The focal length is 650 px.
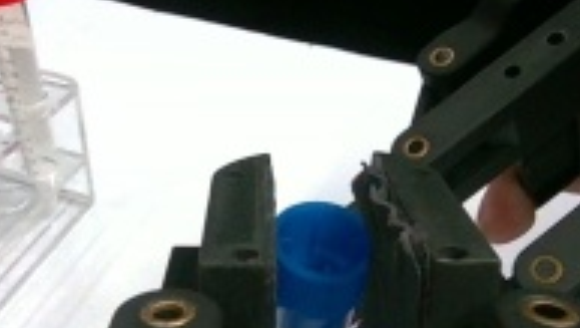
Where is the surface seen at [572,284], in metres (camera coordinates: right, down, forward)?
(0.045, 0.019, 0.105)

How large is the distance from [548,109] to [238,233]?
0.282ft

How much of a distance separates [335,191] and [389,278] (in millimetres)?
266

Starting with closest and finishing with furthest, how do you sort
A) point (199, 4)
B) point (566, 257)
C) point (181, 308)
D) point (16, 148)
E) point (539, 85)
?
point (181, 308) → point (566, 257) → point (539, 85) → point (16, 148) → point (199, 4)

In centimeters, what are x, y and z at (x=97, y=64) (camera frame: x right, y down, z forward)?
(-13.1, -6.7, 44.0)

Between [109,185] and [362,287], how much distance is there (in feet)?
0.891

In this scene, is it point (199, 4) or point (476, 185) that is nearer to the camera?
point (476, 185)

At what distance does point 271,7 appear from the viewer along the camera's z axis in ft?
3.008

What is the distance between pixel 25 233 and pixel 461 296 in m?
0.269

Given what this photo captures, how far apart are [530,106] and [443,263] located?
74mm

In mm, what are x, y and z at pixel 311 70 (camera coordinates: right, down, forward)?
(14, -63, 451)

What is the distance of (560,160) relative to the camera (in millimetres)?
155

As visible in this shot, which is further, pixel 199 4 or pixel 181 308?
pixel 199 4

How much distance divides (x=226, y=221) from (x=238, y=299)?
0.040 ft

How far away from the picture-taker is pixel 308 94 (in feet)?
1.397

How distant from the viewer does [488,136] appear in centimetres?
13.5

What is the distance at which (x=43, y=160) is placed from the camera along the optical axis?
287 millimetres

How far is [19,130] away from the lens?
260 millimetres

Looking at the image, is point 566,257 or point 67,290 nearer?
point 566,257

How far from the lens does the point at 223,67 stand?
0.447m

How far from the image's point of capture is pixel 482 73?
138 mm

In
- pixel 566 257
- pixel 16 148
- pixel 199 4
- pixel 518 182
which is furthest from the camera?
pixel 199 4

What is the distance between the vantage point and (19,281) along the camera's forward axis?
0.286 meters
